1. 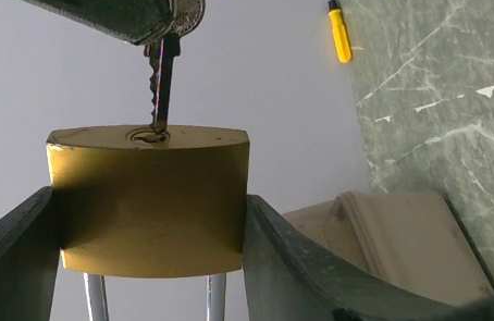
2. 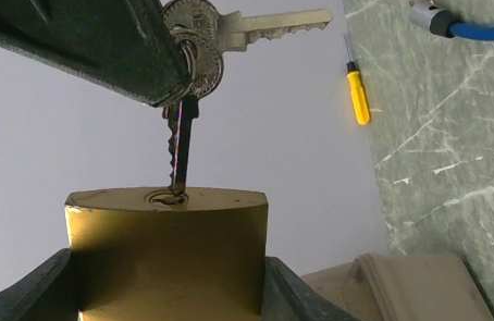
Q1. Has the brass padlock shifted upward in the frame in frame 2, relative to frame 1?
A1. no

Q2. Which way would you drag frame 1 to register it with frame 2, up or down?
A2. down

